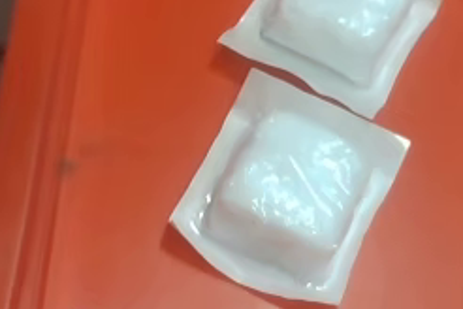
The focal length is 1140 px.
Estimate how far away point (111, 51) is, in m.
0.47
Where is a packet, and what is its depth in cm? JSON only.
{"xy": [283, 196], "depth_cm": 41.8}
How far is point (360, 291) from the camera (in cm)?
43.5
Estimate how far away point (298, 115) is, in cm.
43.8
